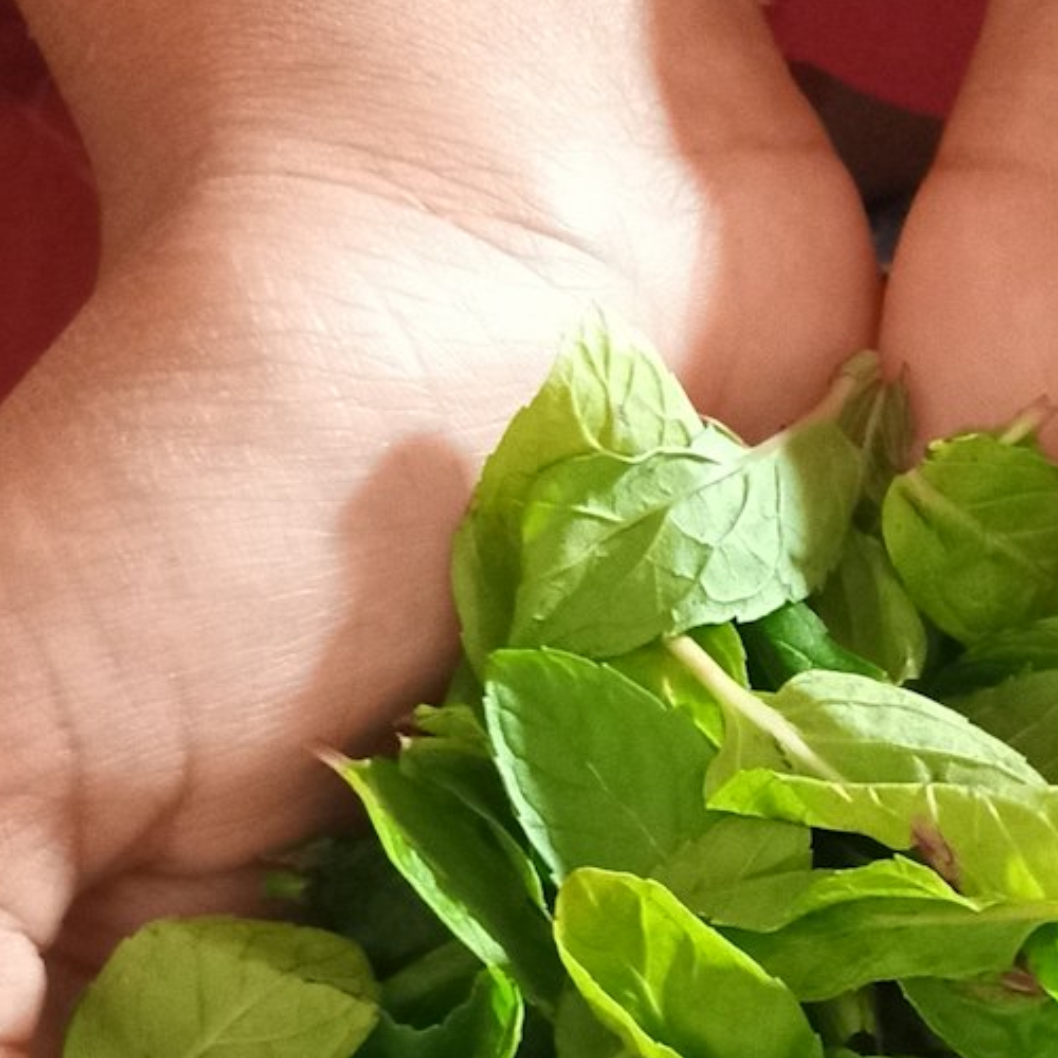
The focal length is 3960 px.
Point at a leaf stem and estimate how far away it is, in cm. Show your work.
Pixel: (748, 705)
Opposite edges: (669, 637), (834, 781)
Size in pixels = sqrt((834 - 669)**2 + (781 - 637)**2) = 219 px
Actual size ~ 1.7 cm
Distance = focal length * actual size / size in pixels = 3960 * 1.7 / 219 = 30.7 cm
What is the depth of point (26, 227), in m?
0.42
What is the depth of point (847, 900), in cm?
29.7
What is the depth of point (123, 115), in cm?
33.7
